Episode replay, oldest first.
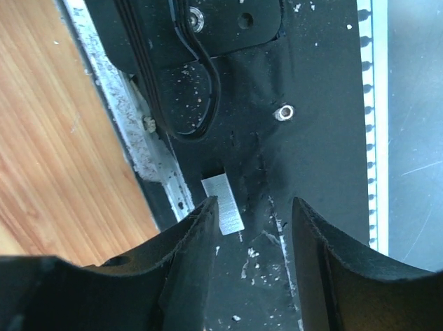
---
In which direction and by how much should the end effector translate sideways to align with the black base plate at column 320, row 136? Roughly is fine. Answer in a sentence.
The lateral move that lines the hand up with the black base plate at column 320, row 136 is 3 centimetres to the right.
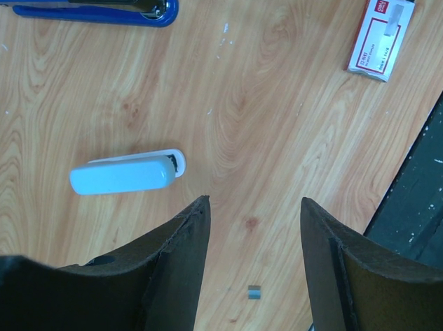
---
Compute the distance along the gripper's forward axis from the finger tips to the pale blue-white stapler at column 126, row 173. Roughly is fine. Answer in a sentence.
Along where the gripper points, the separation between its tips and the pale blue-white stapler at column 126, row 173 is 9 centimetres.
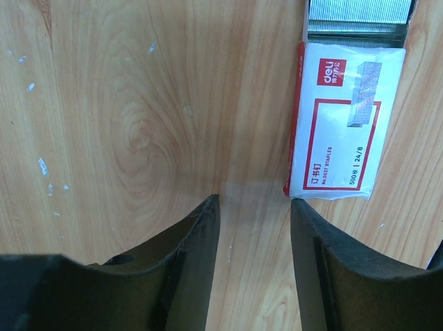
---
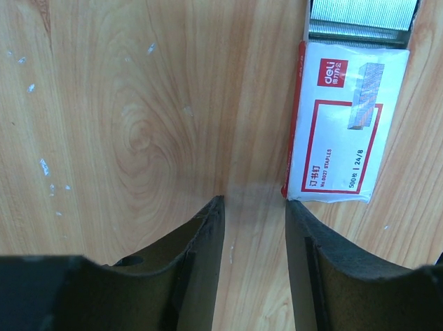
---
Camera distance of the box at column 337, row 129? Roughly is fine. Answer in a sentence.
The camera sees the box at column 337, row 129 at a depth of 12 centimetres.
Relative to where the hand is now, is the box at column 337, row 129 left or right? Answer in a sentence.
Relative to my fingers, the box at column 337, row 129 is on my right.
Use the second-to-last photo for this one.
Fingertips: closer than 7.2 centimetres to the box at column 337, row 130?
yep
